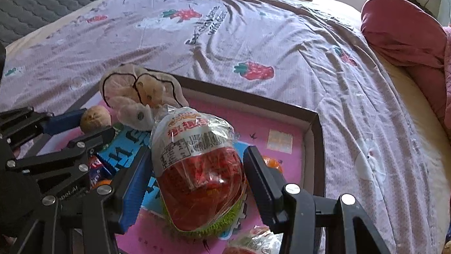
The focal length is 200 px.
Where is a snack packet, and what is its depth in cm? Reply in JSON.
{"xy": [198, 167], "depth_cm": 9.5}
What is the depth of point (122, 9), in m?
0.569
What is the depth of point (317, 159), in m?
0.185
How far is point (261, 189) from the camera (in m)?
0.083
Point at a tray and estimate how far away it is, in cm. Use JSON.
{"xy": [286, 133], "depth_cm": 23.3}
